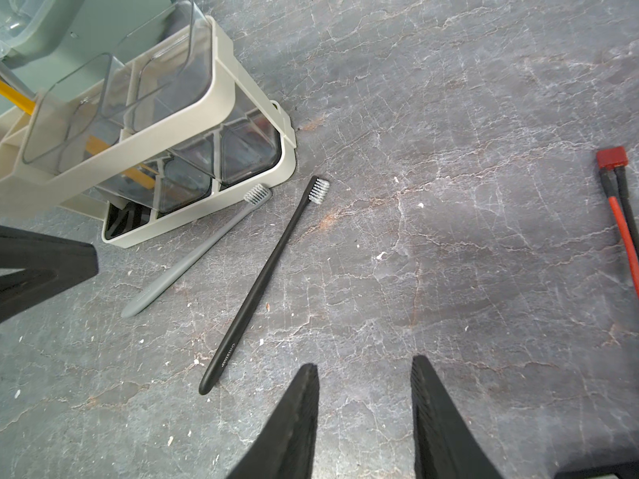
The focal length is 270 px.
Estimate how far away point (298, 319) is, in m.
0.209
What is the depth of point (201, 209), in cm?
26.7
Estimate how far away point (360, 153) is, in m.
0.240
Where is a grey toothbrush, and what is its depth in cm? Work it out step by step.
Position in the image: (258, 195)
Edge pixels: (121, 315), (267, 188)
Size in the image = √((267 - 121)² + (315 - 188)²) = 194 px
Physical size ≈ 18.3 cm
Distance from the camera = focal length × physical size / size in the image = 270 × 18.3 / 194 = 25.5 cm
